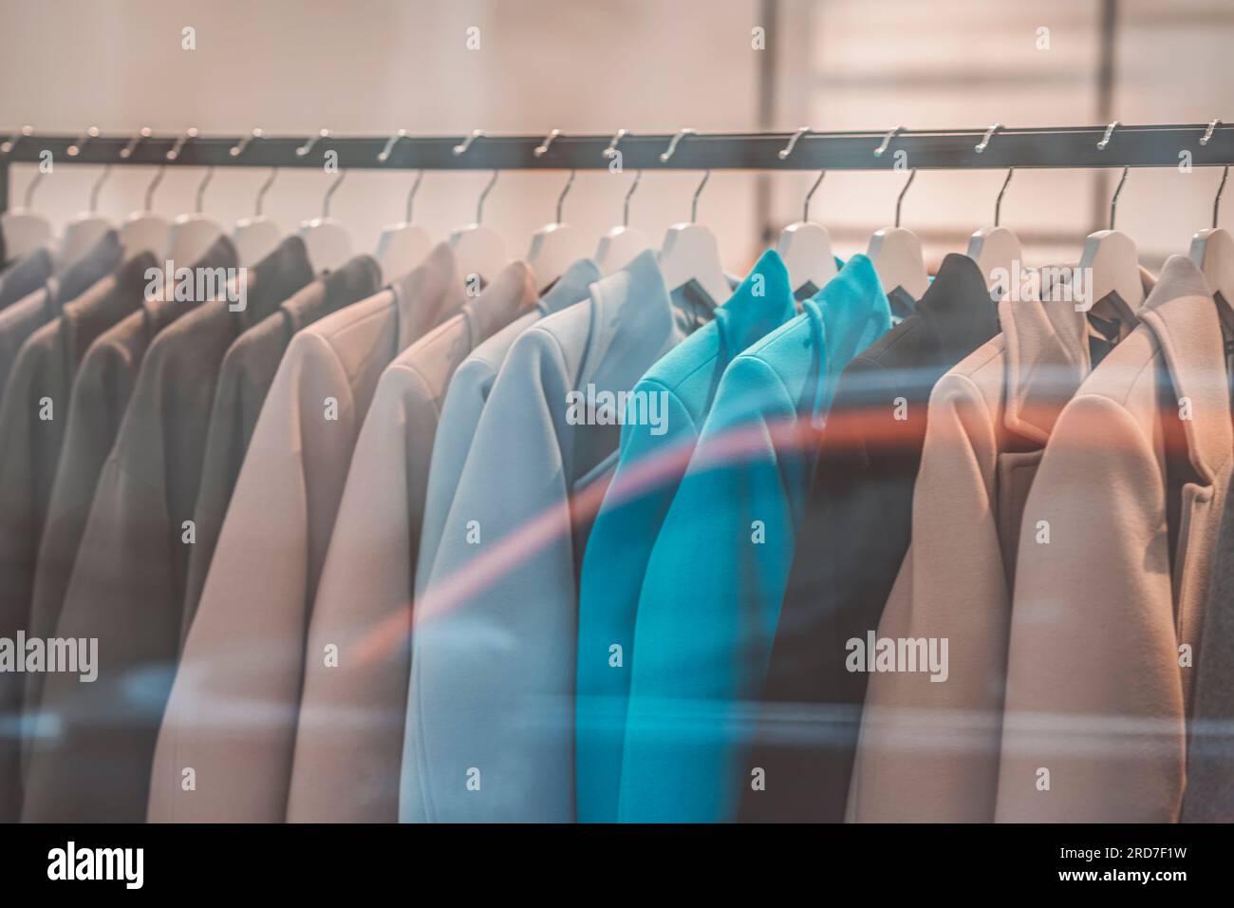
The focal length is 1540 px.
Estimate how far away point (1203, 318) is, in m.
1.440
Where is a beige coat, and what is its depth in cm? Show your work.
Pixel: (282, 559)
Edges: (188, 817), (435, 249)
Span in the image = √((435 − 188)² + (817 − 249)²) = 619 px
Actual span ≈ 62.1 cm
Distance from the camera = focal length × actual span / span in the image = 1540 × 62.1 / 619 = 154.5 cm
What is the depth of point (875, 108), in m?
1.690
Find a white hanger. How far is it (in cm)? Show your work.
Pixel: (1112, 254)
Edges: (1107, 127), (1131, 311)
Span in the image = √((1131 − 1107)² + (311 − 127)²) = 186 px
Actual span ≈ 18.4 cm
Distance from the camera = focal length × actual span / span in the image = 1540 × 18.4 / 186 = 152.3 cm
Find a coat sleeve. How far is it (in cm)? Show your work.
Pixel: (500, 619)
Edges: (477, 820), (533, 327)
Span in the image = √((533 − 477)² + (820 − 327)²) = 496 px
Actual span ≈ 47.4 cm
Distance from the camera = focal length × actual span / span in the image = 1540 × 47.4 / 496 = 147.2 cm
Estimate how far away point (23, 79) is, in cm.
174.8
